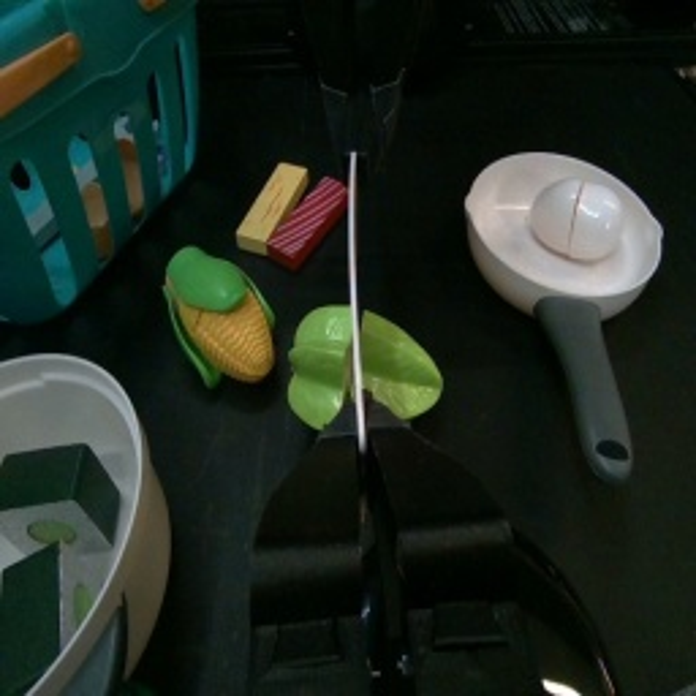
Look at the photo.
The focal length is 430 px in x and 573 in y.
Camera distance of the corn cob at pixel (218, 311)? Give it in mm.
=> approx. 223 millimeters
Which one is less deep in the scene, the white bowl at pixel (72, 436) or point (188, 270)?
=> the white bowl at pixel (72, 436)
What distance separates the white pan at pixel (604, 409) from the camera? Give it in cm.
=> approx. 18.3 centimeters
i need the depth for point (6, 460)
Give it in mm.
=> approx. 177 millimeters
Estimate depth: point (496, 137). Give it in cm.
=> approx. 36.8 centimeters
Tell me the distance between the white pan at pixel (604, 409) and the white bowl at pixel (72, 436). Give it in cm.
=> approx. 23.9 centimeters
